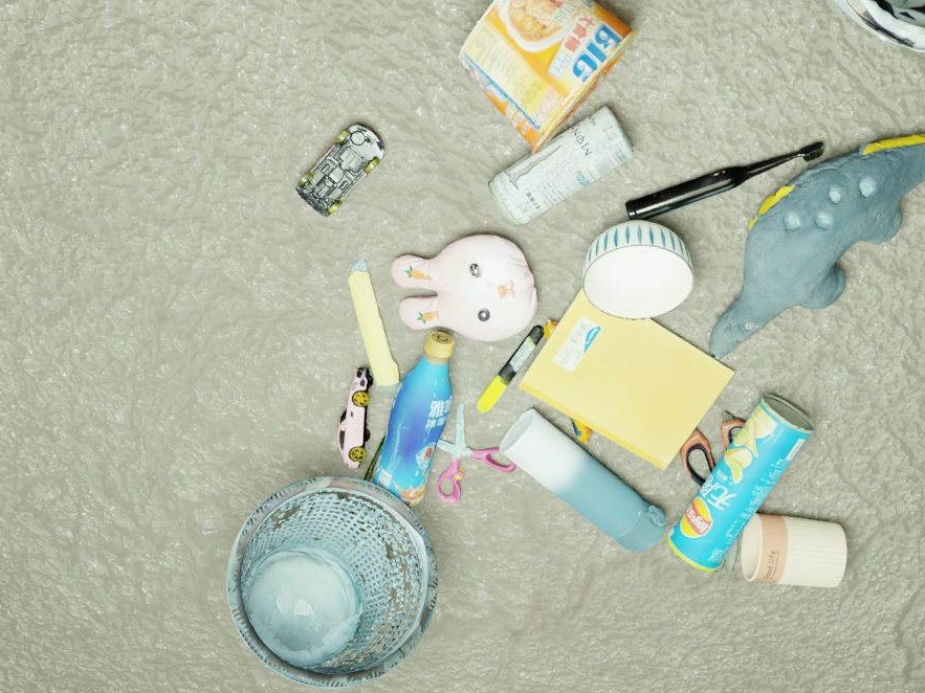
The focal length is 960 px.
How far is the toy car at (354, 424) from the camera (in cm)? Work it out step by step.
Endpoints: (358, 367), (352, 469)
Physical span ≈ 11.7 cm
Span in pixels = sqrt((358 - 352)^2 + (469 - 367)^2) = 102 px
Depth = focal length * physical span / span in pixels = 960 * 11.7 / 102 = 110.1 cm
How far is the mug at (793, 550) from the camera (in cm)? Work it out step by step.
Endpoints: (739, 546), (847, 556)
Physical span ≈ 13.2 cm
Span in pixels = sqrt((847 - 739)^2 + (556 - 546)^2) = 108 px
Depth = focal length * physical span / span in pixels = 960 * 13.2 / 108 = 117.3 cm
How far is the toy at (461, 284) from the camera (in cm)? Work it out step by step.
Endpoints: (392, 277), (534, 277)
Physical span ≈ 15.5 cm
Span in pixels = 534 - 392 = 142 px
Depth = focal length * physical span / span in pixels = 960 * 15.5 / 142 = 104.8 cm
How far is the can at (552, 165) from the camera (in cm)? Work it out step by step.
Endpoints: (498, 206), (623, 129)
Physical span ≈ 15.0 cm
Span in pixels = sqrt((623 - 498)^2 + (206 - 129)^2) = 147 px
Depth = focal length * physical span / span in pixels = 960 * 15.0 / 147 = 98.0 cm
